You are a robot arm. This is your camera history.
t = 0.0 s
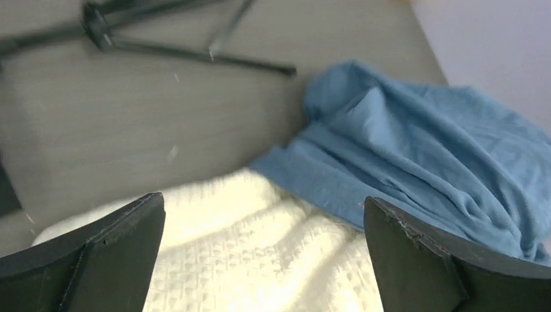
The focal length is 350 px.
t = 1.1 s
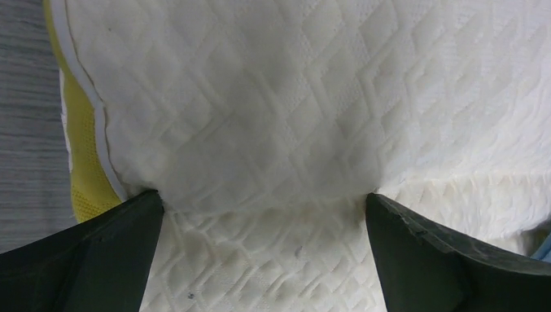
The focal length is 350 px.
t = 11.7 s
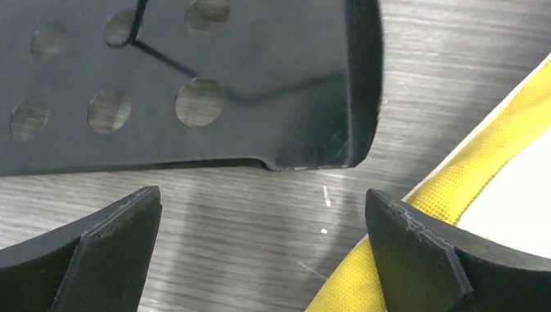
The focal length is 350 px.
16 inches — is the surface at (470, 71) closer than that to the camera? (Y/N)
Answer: Y
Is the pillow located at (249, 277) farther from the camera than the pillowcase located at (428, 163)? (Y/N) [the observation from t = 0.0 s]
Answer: N
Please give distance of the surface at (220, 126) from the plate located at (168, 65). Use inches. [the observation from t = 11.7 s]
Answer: 1.6 inches
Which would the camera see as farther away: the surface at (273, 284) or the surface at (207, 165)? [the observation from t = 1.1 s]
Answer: the surface at (273, 284)
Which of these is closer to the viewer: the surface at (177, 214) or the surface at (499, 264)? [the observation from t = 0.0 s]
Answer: the surface at (499, 264)
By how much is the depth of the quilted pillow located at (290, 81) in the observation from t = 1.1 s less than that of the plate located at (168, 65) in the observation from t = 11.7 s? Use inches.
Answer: 1.7 inches
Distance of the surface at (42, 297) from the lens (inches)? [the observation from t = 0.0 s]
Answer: 2.7 inches
